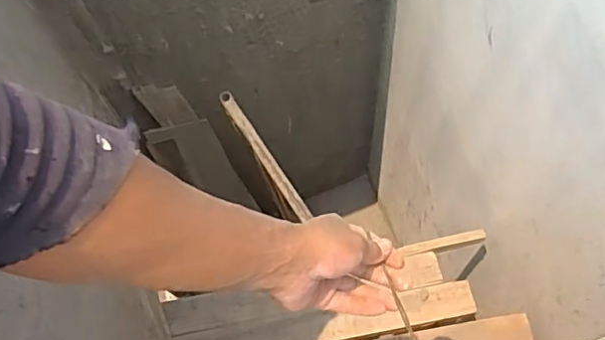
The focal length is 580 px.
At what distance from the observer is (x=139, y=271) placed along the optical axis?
36.7cm

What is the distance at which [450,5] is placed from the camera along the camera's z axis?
1.69 m

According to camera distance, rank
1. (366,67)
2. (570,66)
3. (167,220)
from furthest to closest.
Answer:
(366,67), (570,66), (167,220)

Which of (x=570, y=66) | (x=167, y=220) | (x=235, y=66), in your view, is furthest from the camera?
(x=235, y=66)

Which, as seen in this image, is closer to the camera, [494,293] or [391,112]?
[494,293]

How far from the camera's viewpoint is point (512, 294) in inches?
72.36

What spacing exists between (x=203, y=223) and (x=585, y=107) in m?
1.09

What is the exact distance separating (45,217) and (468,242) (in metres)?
1.67

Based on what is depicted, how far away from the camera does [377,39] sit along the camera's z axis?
7.697 ft

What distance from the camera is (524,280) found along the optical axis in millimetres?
1752

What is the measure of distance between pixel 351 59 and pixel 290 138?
66.3 centimetres

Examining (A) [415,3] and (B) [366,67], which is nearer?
(A) [415,3]

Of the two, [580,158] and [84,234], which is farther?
[580,158]

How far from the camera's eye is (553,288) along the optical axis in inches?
63.35

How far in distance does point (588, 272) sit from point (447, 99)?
738 millimetres

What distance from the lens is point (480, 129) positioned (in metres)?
1.81

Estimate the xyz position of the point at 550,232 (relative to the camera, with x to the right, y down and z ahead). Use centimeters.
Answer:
(67.9, 17.0, 157.5)

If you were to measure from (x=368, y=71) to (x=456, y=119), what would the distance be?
2.249ft

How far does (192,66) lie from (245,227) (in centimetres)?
183.1

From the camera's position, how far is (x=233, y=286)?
432mm

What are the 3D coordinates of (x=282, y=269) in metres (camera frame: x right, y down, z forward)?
(-0.016, 0.078, 0.453)

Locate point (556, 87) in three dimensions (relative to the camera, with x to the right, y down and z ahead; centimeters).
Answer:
(58.0, -18.7, 131.4)

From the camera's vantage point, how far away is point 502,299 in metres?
1.91
